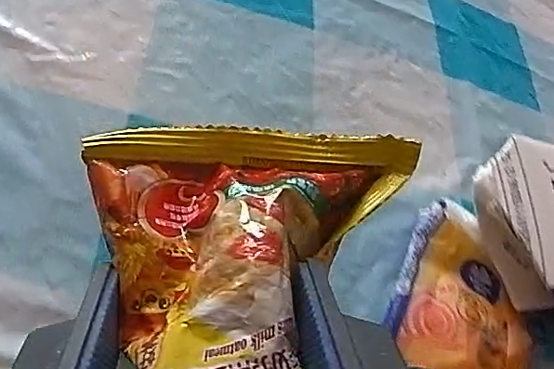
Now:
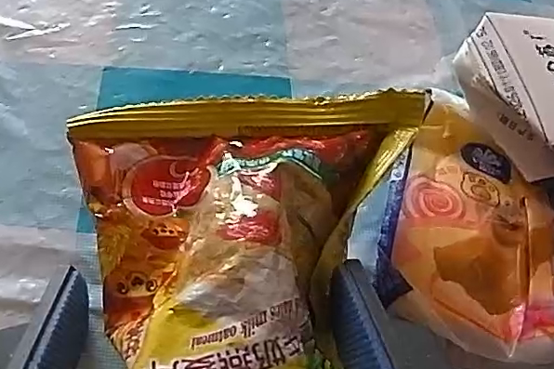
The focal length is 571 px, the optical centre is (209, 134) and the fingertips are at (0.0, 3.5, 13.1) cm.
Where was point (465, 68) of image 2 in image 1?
[485, 192]
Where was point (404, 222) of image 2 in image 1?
[405, 338]
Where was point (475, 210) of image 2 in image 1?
[465, 332]
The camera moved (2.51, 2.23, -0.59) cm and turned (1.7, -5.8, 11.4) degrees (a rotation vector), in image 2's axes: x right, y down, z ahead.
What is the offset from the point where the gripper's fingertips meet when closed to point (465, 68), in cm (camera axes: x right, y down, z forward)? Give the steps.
Same point in image 1: (485, 192)
Lens distortion: significant, but it mostly cancels in the depth
Corrected for the turn = (485, 192) rotated by (-1.7, 5.8, -11.4) degrees = (569, 148)
Shift in x = 569 - 465 = 104 px
Pixels from centre = 569 - 209 = 360 px
Depth = (focal length * move right - pixels from centre * move ahead) / shift = (571 * 2.51 - 360 * (-0.59)) / 104 = (1433.21 - (-212.4)) / 104 = 1645.61 / 104 = 15.8 cm
Right of the camera: about 7.7 cm
Down from the camera: about -2.0 cm
From the fingertips = (right, down, depth) - fingertips = (7.7, -2.0, 15.8) - (0.0, 3.5, 13.1) = (7.7, -5.5, 2.7) cm
If I closed now, would that point be between the fingertips? no
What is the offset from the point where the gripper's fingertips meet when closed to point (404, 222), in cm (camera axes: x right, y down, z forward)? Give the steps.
Same point in image 1: (405, 338)
Lens distortion: too large to triangulate
Depth: about 13.2 cm
Right of the camera: about 4.8 cm
Down from the camera: about 2.2 cm
From the fingertips = (right, down, depth) - fingertips = (4.8, 2.2, 13.2) - (0.0, 3.5, 13.1) = (4.8, -1.3, 0.1) cm
If I closed now, would that point be between the fingertips? maybe
